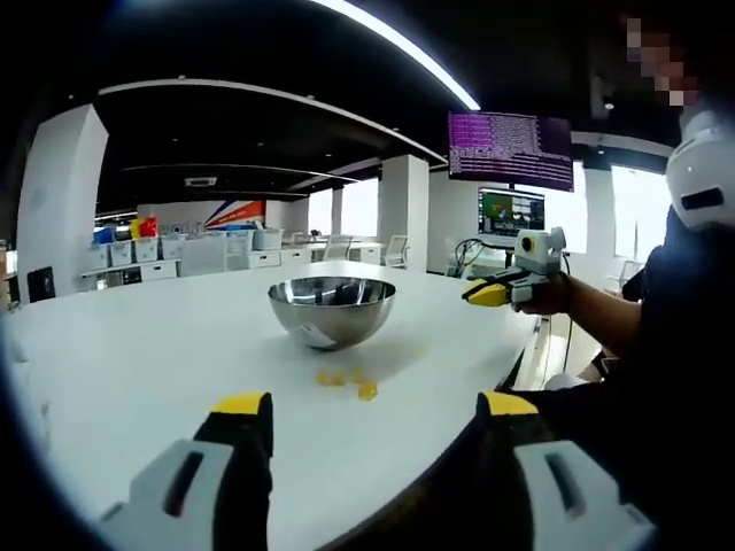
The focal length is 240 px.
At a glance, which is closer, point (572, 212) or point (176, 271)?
point (176, 271)

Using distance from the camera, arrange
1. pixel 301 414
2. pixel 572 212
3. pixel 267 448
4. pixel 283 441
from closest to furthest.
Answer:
1. pixel 267 448
2. pixel 283 441
3. pixel 301 414
4. pixel 572 212

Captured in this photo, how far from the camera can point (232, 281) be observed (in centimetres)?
81.1

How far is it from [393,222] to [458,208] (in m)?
1.429

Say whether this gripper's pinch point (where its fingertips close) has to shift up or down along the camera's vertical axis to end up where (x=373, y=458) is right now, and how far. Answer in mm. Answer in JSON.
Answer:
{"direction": "down", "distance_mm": 96}

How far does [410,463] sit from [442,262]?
203.08 inches

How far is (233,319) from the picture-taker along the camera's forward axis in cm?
44.6

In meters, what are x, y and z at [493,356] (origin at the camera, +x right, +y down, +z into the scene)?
(0.183, 0.119, 0.332)

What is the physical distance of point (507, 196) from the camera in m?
0.954

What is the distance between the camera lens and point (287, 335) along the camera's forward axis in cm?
39.7

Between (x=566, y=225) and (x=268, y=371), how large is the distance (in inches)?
181.67

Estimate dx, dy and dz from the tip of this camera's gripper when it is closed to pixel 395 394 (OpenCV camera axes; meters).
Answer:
(0.025, 0.079, 0.128)

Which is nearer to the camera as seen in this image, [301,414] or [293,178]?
[301,414]

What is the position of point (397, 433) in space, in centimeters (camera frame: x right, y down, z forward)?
(2.1, 14.1, 19.1)

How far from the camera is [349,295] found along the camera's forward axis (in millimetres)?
429

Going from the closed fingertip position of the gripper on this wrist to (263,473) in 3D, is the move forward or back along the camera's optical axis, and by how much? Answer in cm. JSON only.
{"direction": "back", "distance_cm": 6.6}

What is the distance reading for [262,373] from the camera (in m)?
0.272

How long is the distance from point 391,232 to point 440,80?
331.3 cm

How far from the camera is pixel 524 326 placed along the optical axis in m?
0.447

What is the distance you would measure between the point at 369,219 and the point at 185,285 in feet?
16.375

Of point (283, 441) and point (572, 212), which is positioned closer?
point (283, 441)

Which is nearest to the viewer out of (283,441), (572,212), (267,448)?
(267,448)

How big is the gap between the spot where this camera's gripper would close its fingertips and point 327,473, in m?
0.106

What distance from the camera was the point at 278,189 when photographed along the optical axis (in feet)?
18.780

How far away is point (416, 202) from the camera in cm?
470.1

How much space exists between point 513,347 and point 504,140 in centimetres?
95.4

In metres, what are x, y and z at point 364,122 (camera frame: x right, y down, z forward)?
(-0.164, -2.353, 3.071)
